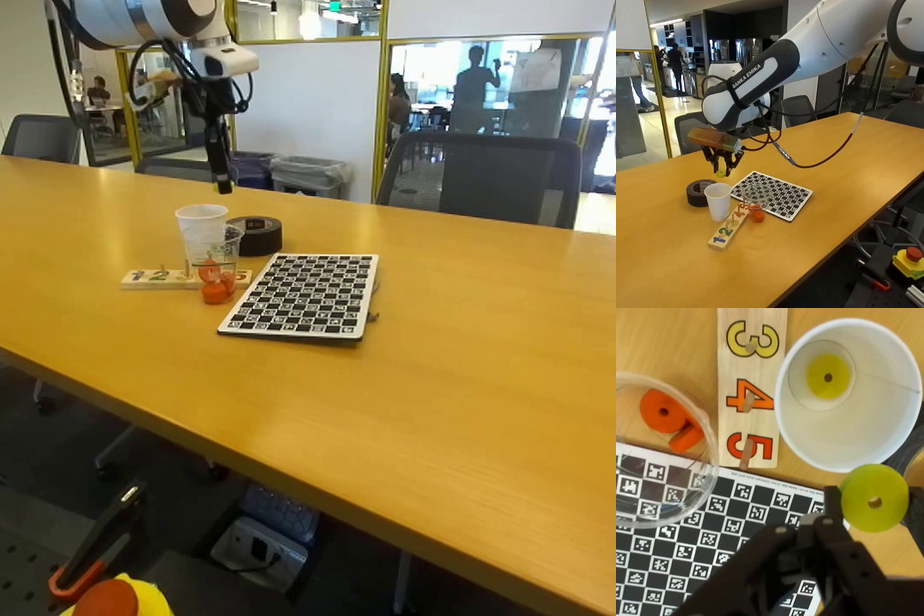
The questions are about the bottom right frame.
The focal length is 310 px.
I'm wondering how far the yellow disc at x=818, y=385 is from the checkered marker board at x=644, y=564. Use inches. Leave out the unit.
9.8
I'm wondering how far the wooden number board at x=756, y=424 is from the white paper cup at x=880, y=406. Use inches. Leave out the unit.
4.4
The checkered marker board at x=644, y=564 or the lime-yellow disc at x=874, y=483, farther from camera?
checkered marker board
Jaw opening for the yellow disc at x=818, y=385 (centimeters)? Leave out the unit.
3.8
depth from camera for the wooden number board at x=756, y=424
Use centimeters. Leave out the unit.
27.8
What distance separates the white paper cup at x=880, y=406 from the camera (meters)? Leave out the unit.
0.232
